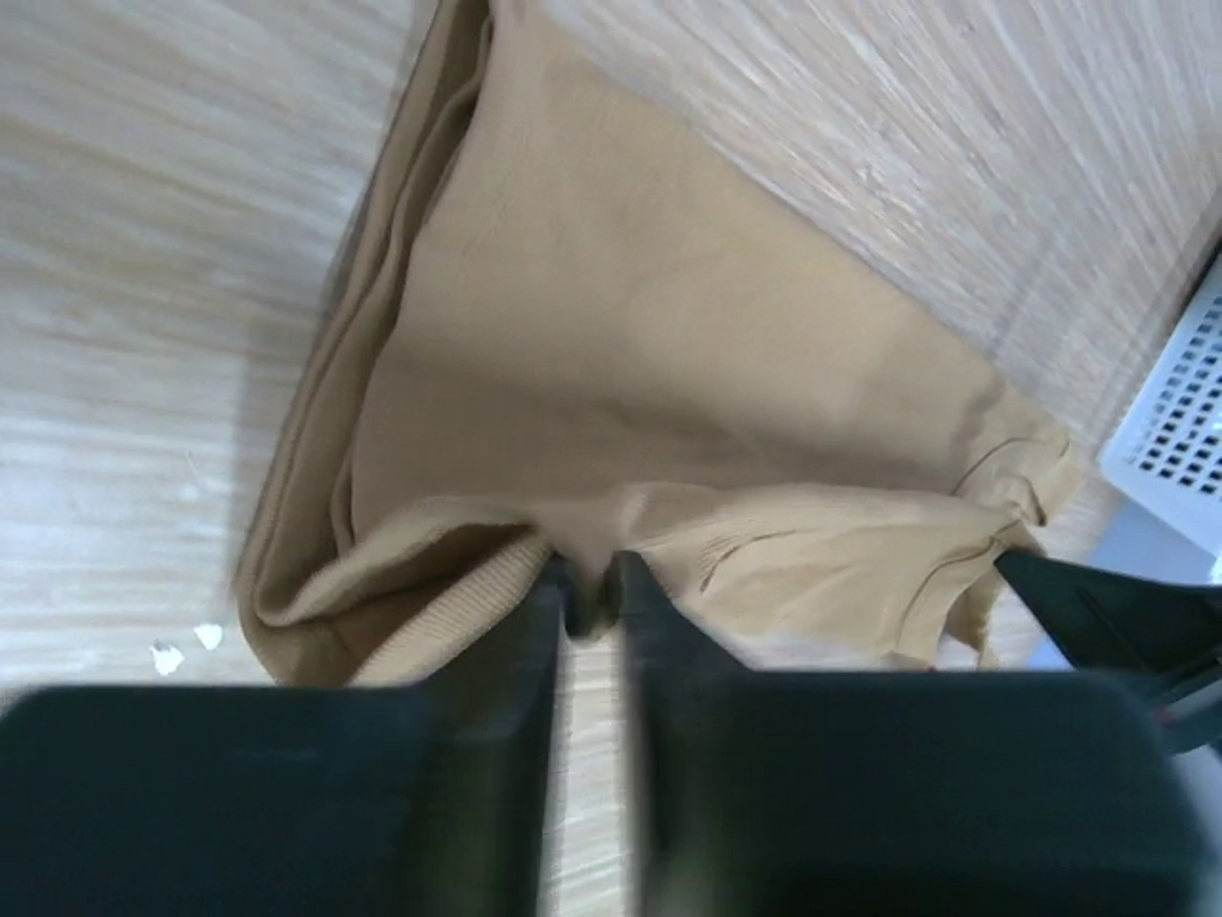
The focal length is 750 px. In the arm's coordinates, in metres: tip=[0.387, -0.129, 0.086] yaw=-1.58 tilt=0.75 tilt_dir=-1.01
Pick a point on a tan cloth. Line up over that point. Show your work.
Tan cloth: pixel (617, 352)
Spot straight below the gripper: (434, 431)
Offset right in the picture ≈ 0.061 m
Offset up in the picture ≈ 0.009 m
Picture right, in the arm's axes = (cos(yaw), sin(yaw)) = (cos(-1.58), sin(-1.58)) = (-0.009, -1.000)
Picture up, in the arm's axes = (-sin(yaw), cos(yaw)) = (1.000, -0.009)
Move = offset right × picture right + offset up × picture up = 0.061 × (-0.009, -1.000) + 0.009 × (1.000, -0.009) = (0.008, -0.061) m
Goal = tip + move = (0.387, -0.129) + (0.008, -0.061) = (0.395, -0.190) m
Length of the move = √(0.008² + (-0.061)²) = 0.062 m
Lined up before moving (within 0.02 m)? 0.062 ≥ 0.02, so no
